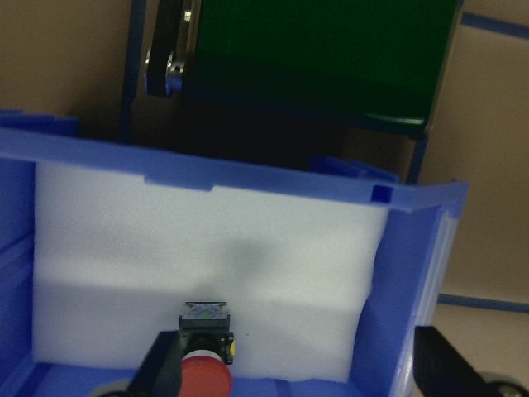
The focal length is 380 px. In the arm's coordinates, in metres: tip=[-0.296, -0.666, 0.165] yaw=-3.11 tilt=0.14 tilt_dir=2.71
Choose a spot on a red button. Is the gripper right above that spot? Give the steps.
Red button: at (207, 366)
Going straight down, the gripper lands at: (256, 236)
Error right in the picture ≈ -0.041 m
Error up in the picture ≈ -0.064 m
Picture right, in the arm's axes = (cos(yaw), sin(yaw)) = (cos(-3.11), sin(-3.11)) = (-1.000, -0.032)
Picture up, in the arm's axes = (-sin(yaw), cos(yaw)) = (0.032, -1.000)
Move = error right · picture right + error up · picture up = -0.041 · (-1.000, -0.032) + (-0.064) · (0.032, -1.000) = (0.039, 0.065) m
New position = tip + move = (-0.296, -0.666) + (0.039, 0.065) = (-0.257, -0.601) m
Distance to move = √(0.039² + 0.065²) = 0.076 m
Lined up (within 0.02 m)? 0.076 ≥ 0.02, so no
